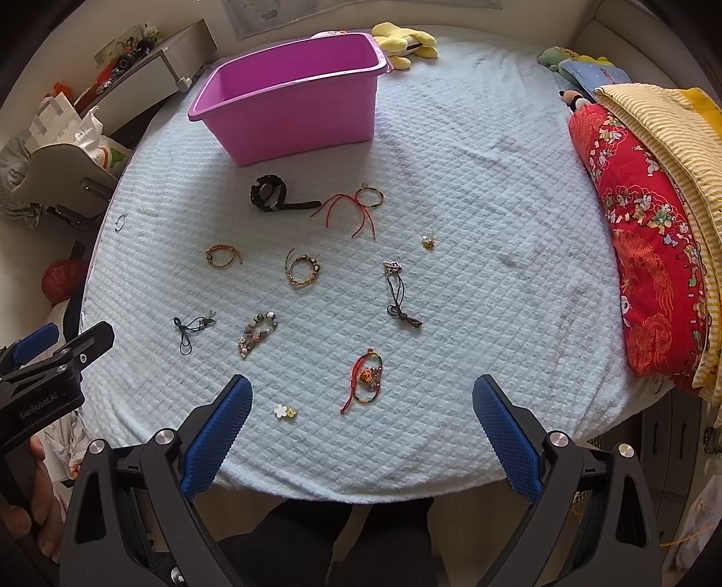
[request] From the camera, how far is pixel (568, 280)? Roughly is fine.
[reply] 39 cm
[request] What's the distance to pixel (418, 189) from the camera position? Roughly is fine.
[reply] 45 cm
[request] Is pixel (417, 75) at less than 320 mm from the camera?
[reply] no
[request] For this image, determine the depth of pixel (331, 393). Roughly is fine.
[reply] 38 cm
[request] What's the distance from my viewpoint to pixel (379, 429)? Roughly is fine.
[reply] 36 cm
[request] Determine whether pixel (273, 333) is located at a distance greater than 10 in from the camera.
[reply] yes
